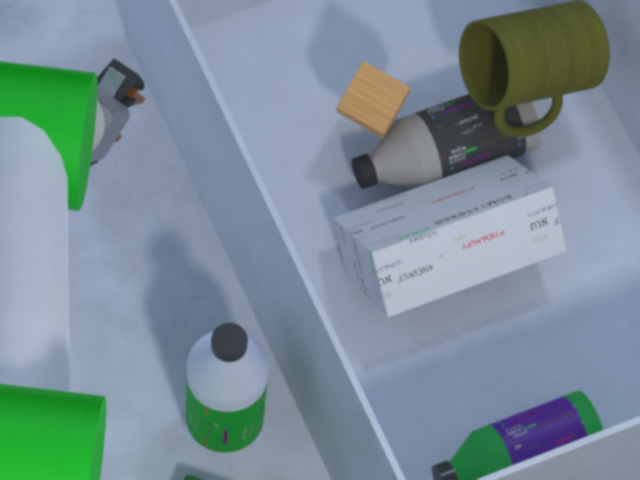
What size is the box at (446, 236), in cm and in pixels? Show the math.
True size ≈ 19.9 cm
Edges: (347, 272), (554, 197)
Apparent size = √((554 − 347)² + (272 − 197)²) = 220 px
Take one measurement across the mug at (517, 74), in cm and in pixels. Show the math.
True size ≈ 13.1 cm
Edges: (465, 85), (609, 56)
Apparent size = √((609 − 465)² + (85 − 56)²) = 147 px
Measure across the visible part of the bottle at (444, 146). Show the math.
True size ≈ 6.5 cm
Edges: (433, 106), (453, 174)
Apparent size = √((453 − 433)² + (174 − 106)²) = 71 px
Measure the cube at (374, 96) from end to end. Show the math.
True size ≈ 5.1 cm
Edges: (359, 124), (387, 74)
Apparent size = √((387 − 359)² + (124 − 74)²) = 57 px
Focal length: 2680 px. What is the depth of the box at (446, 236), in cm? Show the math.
Distance from the camera = focal length × true size / apparent size = 2680 × 19.9 / 220 = 242.4 cm
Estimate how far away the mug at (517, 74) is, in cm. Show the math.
Distance from the camera = focal length × true size / apparent size = 2680 × 13.1 / 147 = 238.8 cm
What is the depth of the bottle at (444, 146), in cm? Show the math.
Distance from the camera = focal length × true size / apparent size = 2680 × 6.5 / 71 = 245.4 cm
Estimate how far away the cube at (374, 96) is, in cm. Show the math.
Distance from the camera = focal length × true size / apparent size = 2680 × 5.1 / 57 = 239.8 cm
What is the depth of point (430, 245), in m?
2.320
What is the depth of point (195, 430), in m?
2.305
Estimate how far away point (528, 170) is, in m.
2.388
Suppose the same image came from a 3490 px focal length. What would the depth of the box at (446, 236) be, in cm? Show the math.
Distance from the camera = focal length × true size / apparent size = 3490 × 19.9 / 220 = 315.7 cm
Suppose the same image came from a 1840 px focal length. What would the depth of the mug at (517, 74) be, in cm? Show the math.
Distance from the camera = focal length × true size / apparent size = 1840 × 13.1 / 147 = 164.0 cm
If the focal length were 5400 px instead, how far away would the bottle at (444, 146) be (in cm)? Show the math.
Distance from the camera = focal length × true size / apparent size = 5400 × 6.5 / 71 = 494.4 cm
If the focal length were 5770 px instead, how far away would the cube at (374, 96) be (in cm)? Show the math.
Distance from the camera = focal length × true size / apparent size = 5770 × 5.1 / 57 = 516.3 cm
